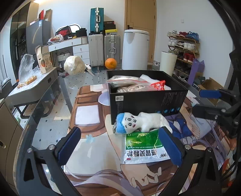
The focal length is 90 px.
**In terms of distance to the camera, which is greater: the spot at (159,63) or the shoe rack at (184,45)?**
The spot at (159,63), it's more distant.

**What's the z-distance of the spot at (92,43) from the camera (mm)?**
1537 millimeters.

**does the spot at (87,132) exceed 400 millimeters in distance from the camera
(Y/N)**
N

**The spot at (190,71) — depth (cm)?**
That's 113.7 centimeters.

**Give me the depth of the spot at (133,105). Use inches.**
Somewhere near 6.4 inches.

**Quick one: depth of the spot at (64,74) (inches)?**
That's 17.3 inches.

